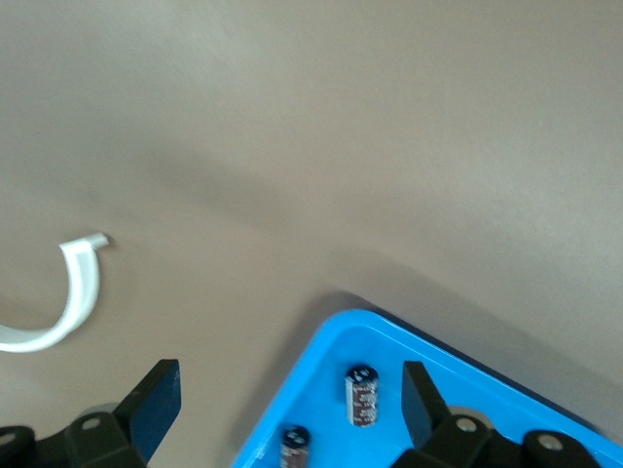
Q1. Looking at this frame, should the TCP go left to align with the electrolytic capacitor @ (362,377)? Yes or no?
A1. no

Q2. how far till the fingertips are even with the electrolytic capacitor @ (362,377)
A2. 0.167 m

